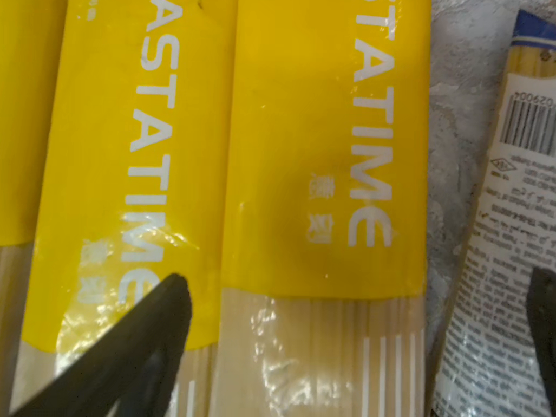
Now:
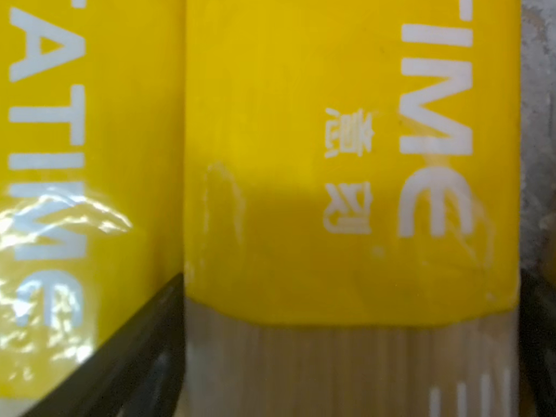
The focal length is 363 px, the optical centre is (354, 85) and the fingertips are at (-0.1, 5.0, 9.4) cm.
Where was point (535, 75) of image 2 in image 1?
[449, 151]
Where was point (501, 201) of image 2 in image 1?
[408, 228]
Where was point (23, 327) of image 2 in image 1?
[121, 305]
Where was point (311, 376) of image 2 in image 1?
[295, 328]
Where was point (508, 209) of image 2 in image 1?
[414, 233]
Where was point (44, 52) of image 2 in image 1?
[149, 134]
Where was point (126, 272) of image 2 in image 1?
[186, 270]
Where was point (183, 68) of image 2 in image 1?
[227, 144]
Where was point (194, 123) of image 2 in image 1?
[232, 179]
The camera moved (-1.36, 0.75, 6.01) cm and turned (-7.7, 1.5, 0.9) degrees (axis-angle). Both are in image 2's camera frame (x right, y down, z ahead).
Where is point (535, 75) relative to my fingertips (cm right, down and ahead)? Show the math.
In image 1: (449, 151)
Lens distortion: small
With the camera's turn undone = (449, 151) rotated by (7.7, -1.5, -0.9) degrees = (438, 100)
Parallax in x = 438 - 535 = -97 px
Pixels from centre = 438 - 354 = 84 px
Depth = (focal length · move right - pixels from centre · move ahead) / parallax = (363 · (-1.36) - 84 · 6.01) / (-97) = (-493.68 - 504.84) / (-97) = -998.52 / (-97) = 10.3 cm
Right of the camera = (x - centre x) · depth / focal length = (535 - 354) · 10.3 / 363 = 5.1 cm
Down from the camera = (y - centre y) · depth / focal length = (75 - 85) · 10.3 / 363 = -0.3 cm
From the fingertips = (right, down, depth) - fingertips = (5.1, -0.3, 10.3) - (-0.1, 5.0, 9.4) = (5.2, -5.3, 0.9) cm
If I closed now, would that point be between the fingertips? no
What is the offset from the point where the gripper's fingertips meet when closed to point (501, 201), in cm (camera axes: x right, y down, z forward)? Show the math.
In image 1: (408, 228)
Lens distortion: small
With the camera's turn undone = (408, 228) rotated by (7.7, -1.5, -0.9) degrees = (398, 173)
Parallax in x = 398 - 501 = -103 px
Pixels from centre = 398 - 354 = 44 px
Depth = (focal length · move right - pixels from centre · move ahead) / parallax = (363 · (-1.36) - 44 · 6.01) / (-103) = (-493.68 - 264.44) / (-103) = -758.12 / (-103) = 7.4 cm
Right of the camera ≈ 3.0 cm
Down from the camera ≈ 2.2 cm
From the fingertips = (right, down, depth) - fingertips = (3.0, 2.2, 7.4) - (-0.1, 5.0, 9.4) = (3.1, -2.8, -2.0) cm
If I closed now, would that point be between the fingertips? no
